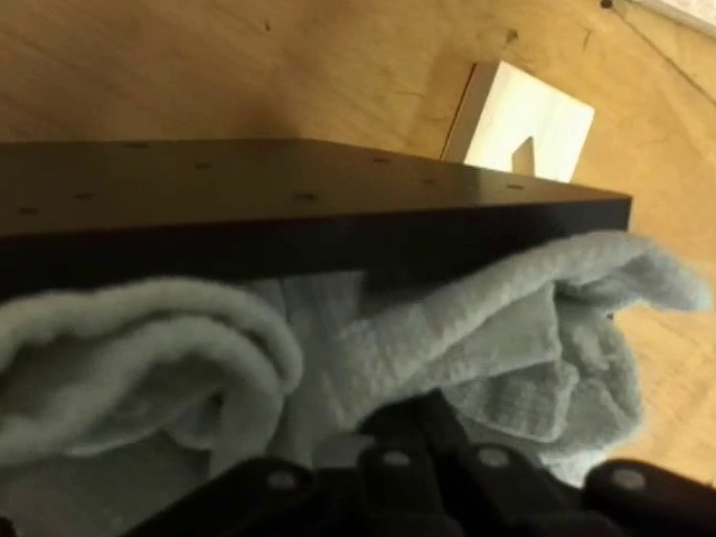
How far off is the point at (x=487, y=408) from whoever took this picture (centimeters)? 17.1
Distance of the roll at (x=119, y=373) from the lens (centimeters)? 11.1
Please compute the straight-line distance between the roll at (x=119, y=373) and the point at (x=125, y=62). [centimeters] 15.6
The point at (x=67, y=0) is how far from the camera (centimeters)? 23.0
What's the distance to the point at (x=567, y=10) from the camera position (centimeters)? 33.0
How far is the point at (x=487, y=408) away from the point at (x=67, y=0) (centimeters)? 16.2
